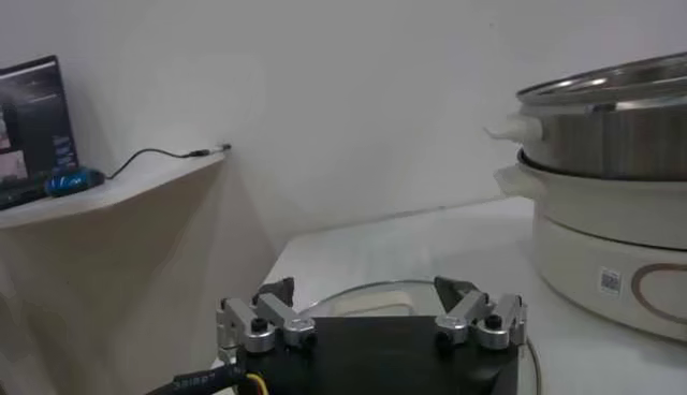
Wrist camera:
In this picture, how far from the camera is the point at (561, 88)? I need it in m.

0.447 metres

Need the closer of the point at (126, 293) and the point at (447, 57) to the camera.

The point at (447, 57)

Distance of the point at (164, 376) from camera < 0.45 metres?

No

